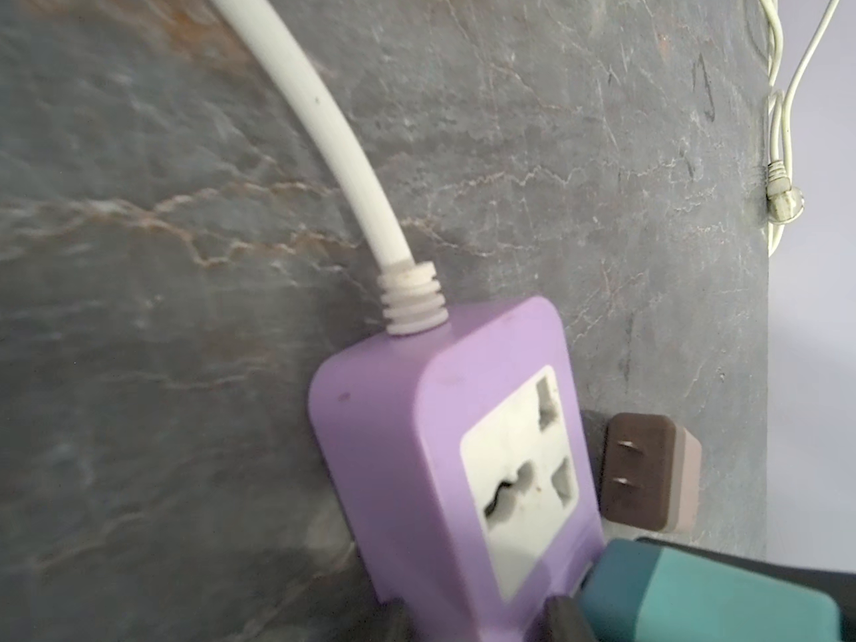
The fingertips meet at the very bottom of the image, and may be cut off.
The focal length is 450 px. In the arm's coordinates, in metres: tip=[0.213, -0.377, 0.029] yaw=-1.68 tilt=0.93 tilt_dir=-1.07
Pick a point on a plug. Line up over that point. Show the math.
Plug: pixel (717, 636)
Spot straight below the gripper: (461, 630)
Error right in the picture ~ 0.026 m
Error up in the picture ~ 0.004 m
Picture right, in the arm's axes = (cos(yaw), sin(yaw)) = (cos(-1.68), sin(-1.68)) = (-0.109, -0.994)
Picture up, in the arm's axes = (-sin(yaw), cos(yaw)) = (0.994, -0.109)
Move = error right * picture right + error up * picture up = 0.026 * (-0.109, -0.994) + 0.004 * (0.994, -0.109) = (0.001, -0.026) m
New position = tip + move = (0.213, -0.377) + (0.001, -0.026) = (0.214, -0.403) m
Distance to move = sqrt(0.001**2 + (-0.026)**2) = 0.026 m
Lined up before the move (within 0.02 m)? 0.026 >= 0.02, so no
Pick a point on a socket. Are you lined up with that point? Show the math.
Socket: pixel (524, 476)
Spot straight below the gripper: (461, 630)
Error right in the picture ~ 0.008 m
Error up in the picture ~ 0.030 m
Picture right, in the arm's axes = (cos(yaw), sin(yaw)) = (cos(-1.68), sin(-1.68)) = (-0.109, -0.994)
Picture up, in the arm's axes = (-sin(yaw), cos(yaw)) = (0.994, -0.109)
Move = error right * picture right + error up * picture up = 0.008 * (-0.109, -0.994) + 0.030 * (0.994, -0.109) = (0.029, -0.011) m
New position = tip + move = (0.213, -0.377) + (0.029, -0.011) = (0.242, -0.388) m
Distance to move = sqrt(0.029**2 + (-0.011)**2) = 0.031 m
Lined up (within 0.02 m)? 0.031 >= 0.02, so no
